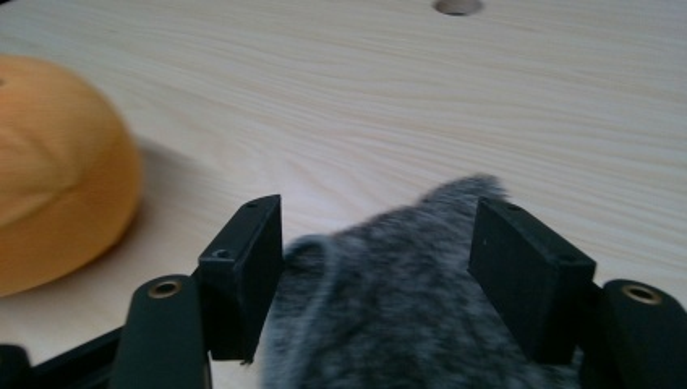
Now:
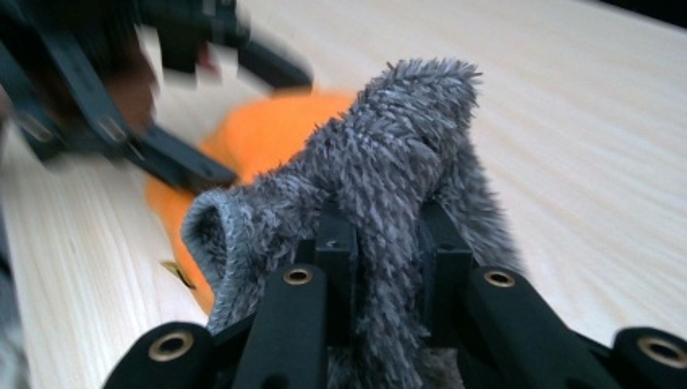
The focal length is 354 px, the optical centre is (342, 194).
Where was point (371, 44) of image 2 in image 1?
[125, 37]
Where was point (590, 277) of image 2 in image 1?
[296, 160]
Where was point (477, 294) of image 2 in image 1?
on the gripper
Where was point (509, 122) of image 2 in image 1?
[244, 66]
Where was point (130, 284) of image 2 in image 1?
out of view
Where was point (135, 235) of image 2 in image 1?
out of view
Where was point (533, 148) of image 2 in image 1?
[263, 80]
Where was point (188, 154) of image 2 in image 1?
moved
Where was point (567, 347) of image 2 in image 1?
on the gripper
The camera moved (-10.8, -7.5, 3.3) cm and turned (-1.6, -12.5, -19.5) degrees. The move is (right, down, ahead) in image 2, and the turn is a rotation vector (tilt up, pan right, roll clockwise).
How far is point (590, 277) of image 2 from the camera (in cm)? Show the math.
In image 1: (296, 160)
Lens distortion: small
Without the rotation = (296, 160) rotated by (1.6, 12.5, 19.5) degrees = (388, 150)
Shift in x = 388 - 590 = -202 px
Pixels from centre = 388 - 342 = 46 px
Depth = (focal length * move right - pixels from centre * move ahead) / shift = (354 * (-10.8) - 46 * 3.3) / (-202) = (-3823.2 - 151.8) / (-202) = -3975 / (-202) = 19.7 cm
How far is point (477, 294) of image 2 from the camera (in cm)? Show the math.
In image 1: it moves with the camera, so can't triangulate
Depth by eye: about 6.4 cm
